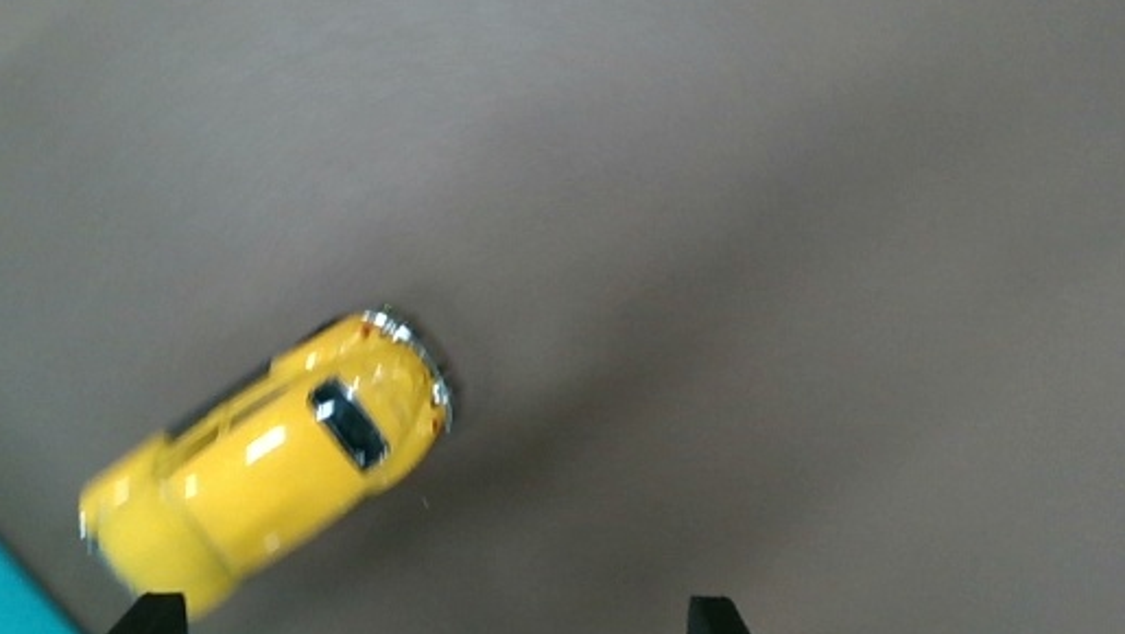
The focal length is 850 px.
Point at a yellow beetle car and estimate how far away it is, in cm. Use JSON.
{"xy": [221, 492], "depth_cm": 21.3}
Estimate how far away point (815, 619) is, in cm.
26.5
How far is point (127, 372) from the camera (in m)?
0.244
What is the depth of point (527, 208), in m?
0.240
